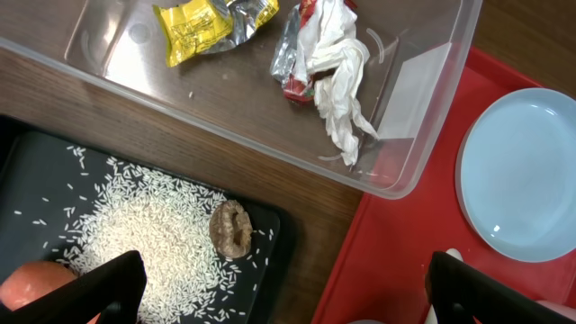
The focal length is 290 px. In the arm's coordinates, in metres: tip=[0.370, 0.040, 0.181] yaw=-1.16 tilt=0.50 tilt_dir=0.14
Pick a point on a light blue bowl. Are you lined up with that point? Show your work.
Light blue bowl: pixel (517, 158)
Spot straight below the gripper: (258, 202)
Gap right in the image ≈ 0.289 m
Gap up in the image ≈ 0.047 m
Image right, in the arm's axes = (cos(yaw), sin(yaw)) = (cos(-1.16), sin(-1.16)) = (0.399, -0.917)
Image up, in the arm's axes = (-sin(yaw), cos(yaw)) = (0.917, 0.399)
Move = gap right × image right + gap up × image up = 0.289 × (0.399, -0.917) + 0.047 × (0.917, 0.399) = (0.158, -0.246) m
Goal = tip + move = (0.370, 0.040) + (0.158, -0.246) = (0.528, -0.206) m
Length of the move = √(0.158² + (-0.246)²) = 0.292 m
Lined up (within 0.02 m)? 0.292 ≥ 0.02, so no
